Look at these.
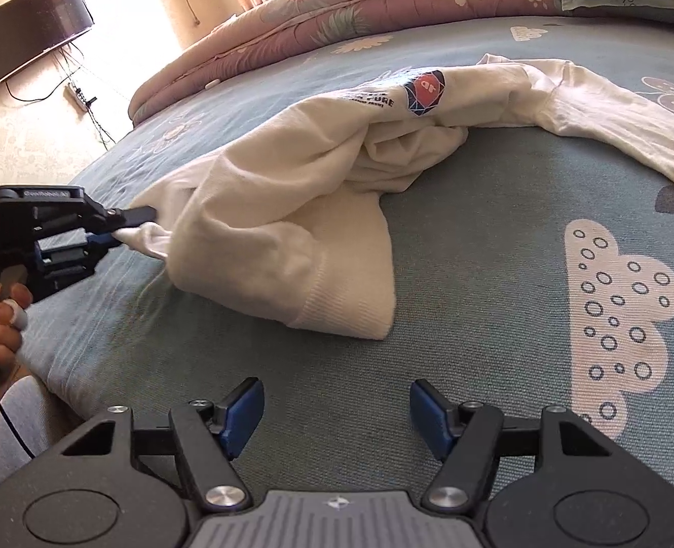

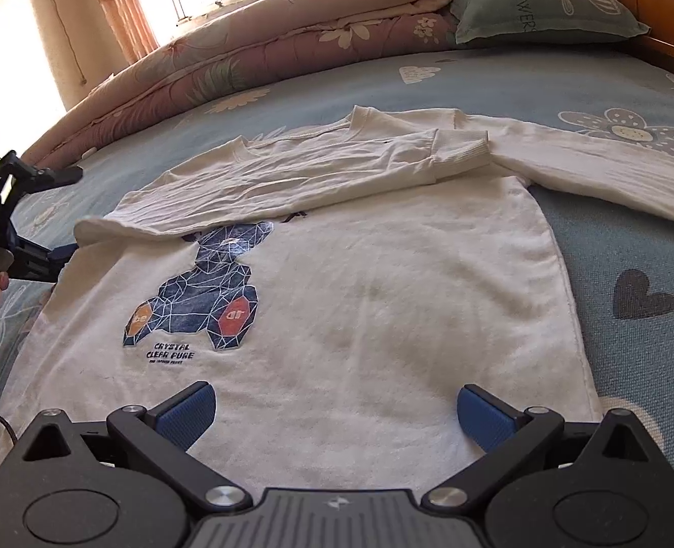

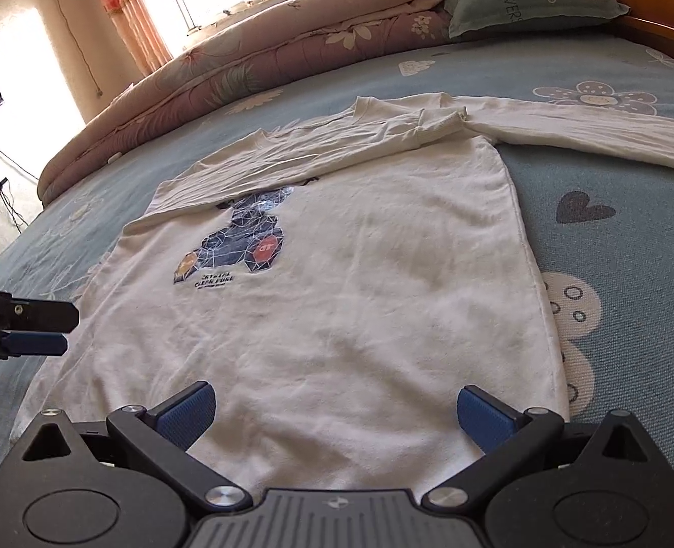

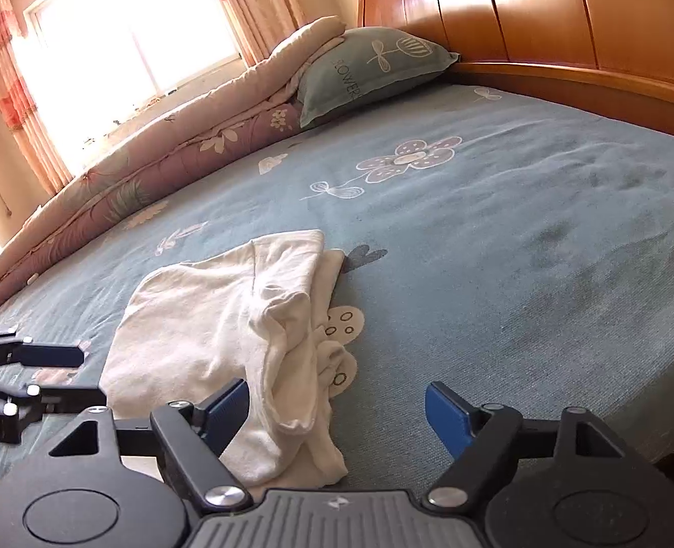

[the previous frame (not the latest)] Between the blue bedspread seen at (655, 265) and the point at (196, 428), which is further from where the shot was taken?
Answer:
The blue bedspread seen at (655, 265)
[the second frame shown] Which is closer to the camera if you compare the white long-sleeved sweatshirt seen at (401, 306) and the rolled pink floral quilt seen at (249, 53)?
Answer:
The white long-sleeved sweatshirt
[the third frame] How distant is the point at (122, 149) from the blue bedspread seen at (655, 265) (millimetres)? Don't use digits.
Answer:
One thousand three hundred forty-five millimetres
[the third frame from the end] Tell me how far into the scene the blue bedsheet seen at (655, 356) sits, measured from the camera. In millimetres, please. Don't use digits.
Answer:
One hundred twenty-one millimetres
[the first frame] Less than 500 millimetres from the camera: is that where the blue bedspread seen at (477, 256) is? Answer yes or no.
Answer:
Yes
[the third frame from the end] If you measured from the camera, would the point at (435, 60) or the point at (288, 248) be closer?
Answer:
The point at (288, 248)
